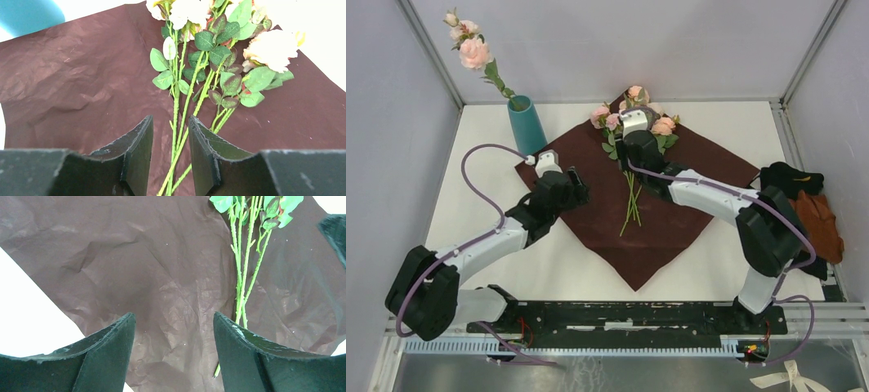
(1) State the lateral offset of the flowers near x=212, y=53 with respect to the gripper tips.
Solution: right by 6.8 centimeters
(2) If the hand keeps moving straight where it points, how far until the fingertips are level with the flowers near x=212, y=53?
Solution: about 15.9 centimeters
